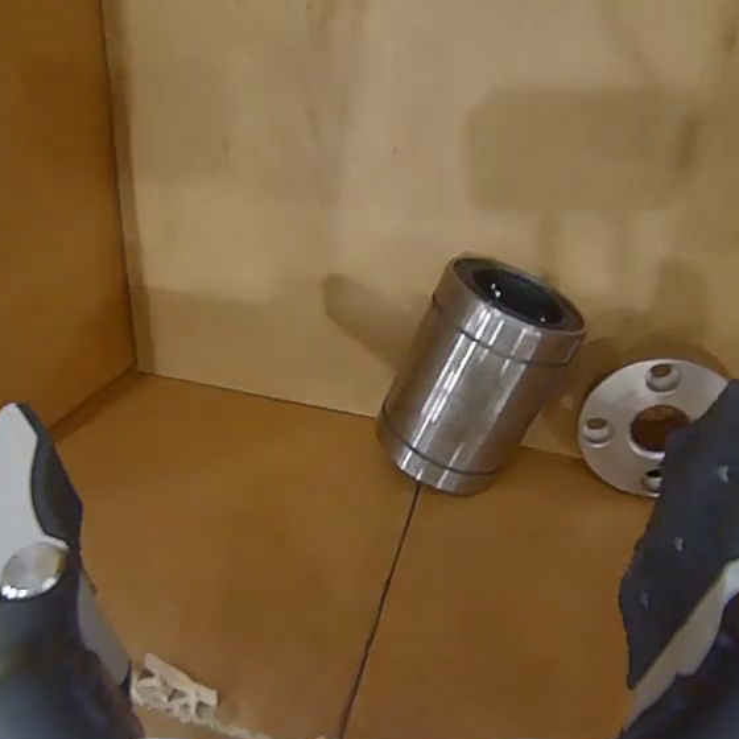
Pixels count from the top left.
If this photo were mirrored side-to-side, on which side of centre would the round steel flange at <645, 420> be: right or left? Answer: left
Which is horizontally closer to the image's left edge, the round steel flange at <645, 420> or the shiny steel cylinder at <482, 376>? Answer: the shiny steel cylinder
